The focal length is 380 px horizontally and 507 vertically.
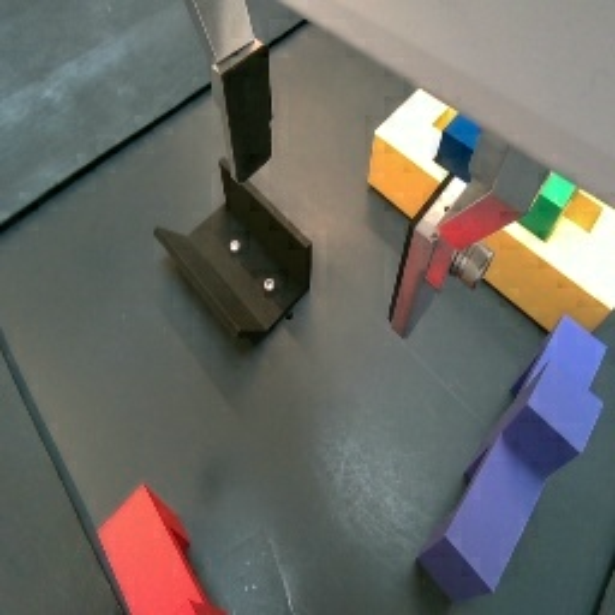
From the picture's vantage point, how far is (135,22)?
0.509m

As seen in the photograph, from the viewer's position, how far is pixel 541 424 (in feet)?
0.664

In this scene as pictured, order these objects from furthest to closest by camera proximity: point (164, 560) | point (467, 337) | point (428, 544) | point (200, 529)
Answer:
point (467, 337), point (200, 529), point (428, 544), point (164, 560)

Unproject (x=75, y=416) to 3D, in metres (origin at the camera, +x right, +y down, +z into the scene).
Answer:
(-0.186, 0.068, 0.307)

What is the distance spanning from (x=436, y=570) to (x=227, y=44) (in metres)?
0.258

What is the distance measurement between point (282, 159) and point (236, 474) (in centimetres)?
27.2

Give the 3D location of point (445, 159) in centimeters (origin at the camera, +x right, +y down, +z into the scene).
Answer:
(13.5, -10.3, 34.7)

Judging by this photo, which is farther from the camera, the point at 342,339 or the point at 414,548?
the point at 342,339

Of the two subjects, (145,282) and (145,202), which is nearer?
(145,282)

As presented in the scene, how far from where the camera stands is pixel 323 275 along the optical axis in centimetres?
36.6

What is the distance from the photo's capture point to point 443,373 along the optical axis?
12.65 inches

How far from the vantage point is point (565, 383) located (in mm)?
208

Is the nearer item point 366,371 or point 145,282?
point 366,371

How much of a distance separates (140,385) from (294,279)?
153mm

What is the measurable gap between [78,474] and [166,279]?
147 millimetres

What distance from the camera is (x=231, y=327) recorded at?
11.79 inches

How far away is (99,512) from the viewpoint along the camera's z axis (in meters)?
0.275

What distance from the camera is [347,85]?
1.638ft

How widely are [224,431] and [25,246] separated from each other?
0.881 ft

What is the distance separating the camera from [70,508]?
26.8 centimetres

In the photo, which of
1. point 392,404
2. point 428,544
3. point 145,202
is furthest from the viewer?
point 145,202

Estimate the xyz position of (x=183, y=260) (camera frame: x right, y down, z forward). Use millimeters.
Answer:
(-102, -30, 326)

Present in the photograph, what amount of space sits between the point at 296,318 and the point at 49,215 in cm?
28.7
